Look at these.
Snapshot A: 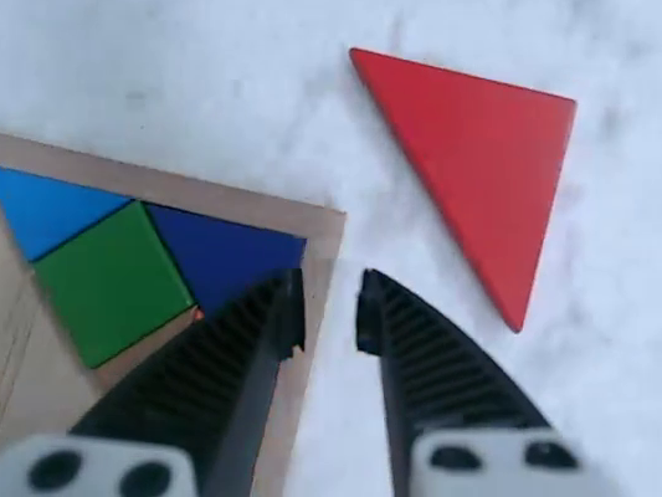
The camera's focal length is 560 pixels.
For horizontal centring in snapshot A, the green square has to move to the right.
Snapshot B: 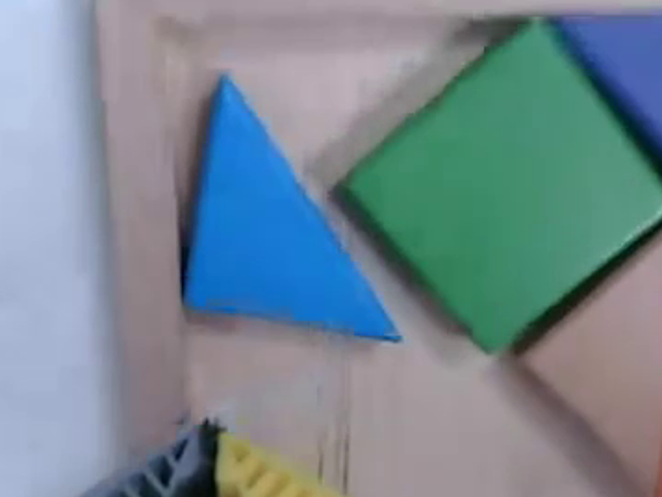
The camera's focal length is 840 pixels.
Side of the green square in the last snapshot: right.
